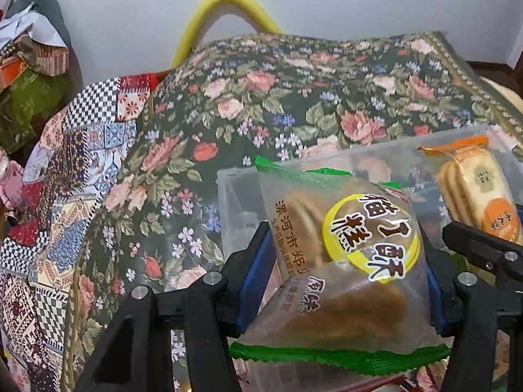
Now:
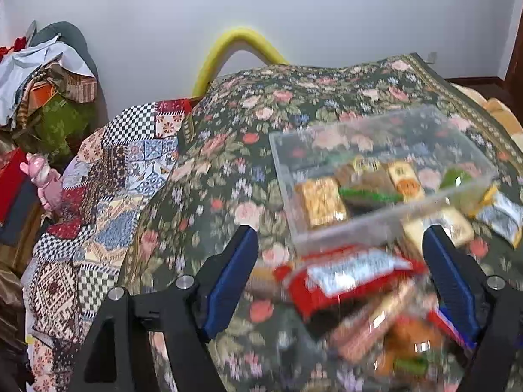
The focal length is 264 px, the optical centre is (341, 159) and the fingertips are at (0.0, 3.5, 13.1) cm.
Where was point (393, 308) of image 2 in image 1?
out of view
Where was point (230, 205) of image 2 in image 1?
[170, 270]
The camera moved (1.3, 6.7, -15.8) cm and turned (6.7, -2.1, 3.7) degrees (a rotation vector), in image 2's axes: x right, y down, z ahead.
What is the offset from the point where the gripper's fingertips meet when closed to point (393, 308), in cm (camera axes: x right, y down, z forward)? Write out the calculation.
In image 1: out of view, so can't triangulate
Depth ≈ 20.4 cm
Right of the camera ≈ 4.6 cm
Down from the camera ≈ 13.3 cm
Offset = (right, down, depth) − fingertips = (4.6, 13.3, 20.4) − (0.0, 3.5, 13.1) = (4.6, 9.8, 7.3) cm
Would closing now pinch that exact spot? no
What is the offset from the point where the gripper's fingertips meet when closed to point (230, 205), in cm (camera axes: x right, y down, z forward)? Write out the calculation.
In image 1: (170, 270)
Lens distortion: too large to triangulate
Depth ≈ 33.5 cm
Right of the camera ≈ -15.2 cm
Down from the camera ≈ 6.2 cm
Offset = (right, down, depth) − fingertips = (-15.2, 6.2, 33.5) − (0.0, 3.5, 13.1) = (-15.2, 2.7, 20.4) cm
Would closing now pinch that exact spot? no
